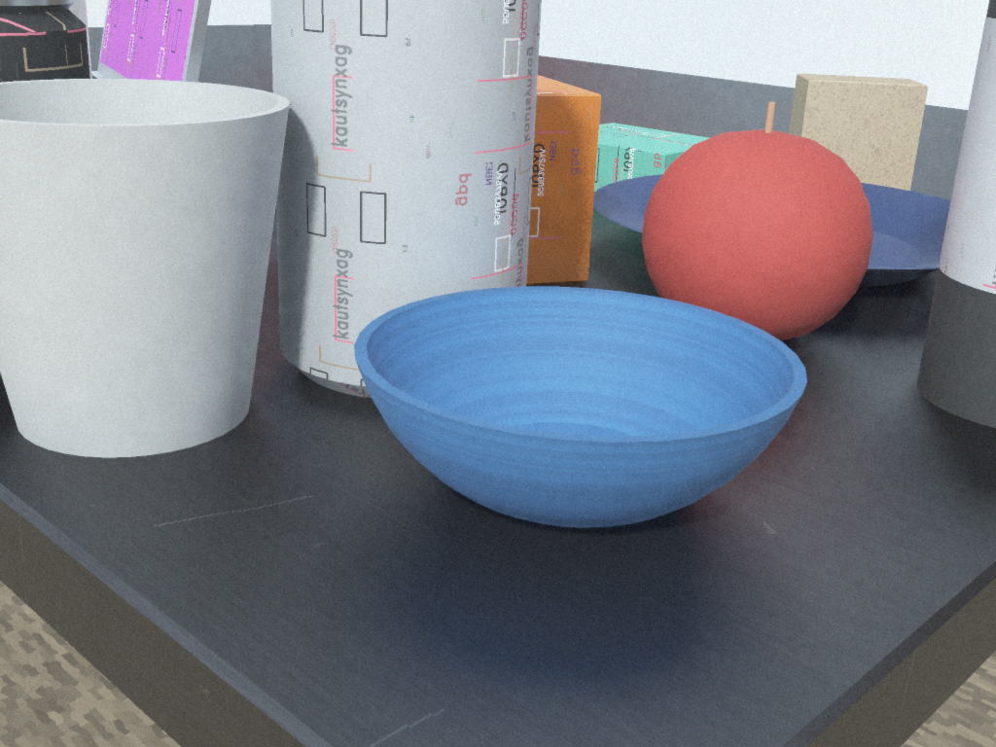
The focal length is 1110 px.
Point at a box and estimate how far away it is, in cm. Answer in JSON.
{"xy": [863, 123], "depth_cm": 61.3}
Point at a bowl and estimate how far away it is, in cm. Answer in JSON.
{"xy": [578, 389], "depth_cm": 31.8}
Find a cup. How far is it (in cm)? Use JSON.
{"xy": [133, 258], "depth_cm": 26.4}
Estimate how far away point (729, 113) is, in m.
0.99
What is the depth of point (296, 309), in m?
0.33
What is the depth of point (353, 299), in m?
0.32
